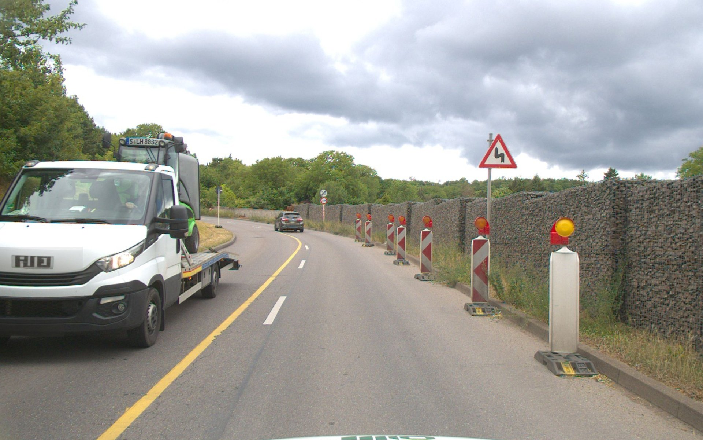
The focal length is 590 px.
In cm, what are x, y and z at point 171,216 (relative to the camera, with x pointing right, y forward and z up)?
(-245, 779, 0)

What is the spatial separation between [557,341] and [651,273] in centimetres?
224

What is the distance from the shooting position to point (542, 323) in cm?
806

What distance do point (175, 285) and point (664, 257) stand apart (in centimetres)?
640

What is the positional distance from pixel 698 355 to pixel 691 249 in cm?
126

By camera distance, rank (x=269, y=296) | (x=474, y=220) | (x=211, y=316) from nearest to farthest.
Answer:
1. (x=211, y=316)
2. (x=269, y=296)
3. (x=474, y=220)

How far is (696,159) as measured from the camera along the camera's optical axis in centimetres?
7775

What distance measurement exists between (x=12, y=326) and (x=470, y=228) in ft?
42.8

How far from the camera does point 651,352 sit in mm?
6330

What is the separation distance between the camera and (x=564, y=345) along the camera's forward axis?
251 inches

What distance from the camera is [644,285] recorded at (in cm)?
790

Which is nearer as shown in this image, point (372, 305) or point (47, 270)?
point (47, 270)

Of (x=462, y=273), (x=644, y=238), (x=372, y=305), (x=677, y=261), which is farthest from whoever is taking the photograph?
(x=462, y=273)

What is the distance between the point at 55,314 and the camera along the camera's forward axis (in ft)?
21.8

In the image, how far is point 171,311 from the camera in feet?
25.1

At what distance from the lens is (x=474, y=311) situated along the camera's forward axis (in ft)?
31.9

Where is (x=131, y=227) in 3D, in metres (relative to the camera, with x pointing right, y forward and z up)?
(-2.77, 7.28, -0.14)

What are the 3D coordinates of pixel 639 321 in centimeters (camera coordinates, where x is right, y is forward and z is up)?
(378, 792, -133)

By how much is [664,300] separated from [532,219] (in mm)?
4480

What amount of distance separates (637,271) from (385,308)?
4.00m

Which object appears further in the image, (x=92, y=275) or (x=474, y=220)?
(x=474, y=220)

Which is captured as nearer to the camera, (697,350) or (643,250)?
(697,350)

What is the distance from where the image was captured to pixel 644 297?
7.80m
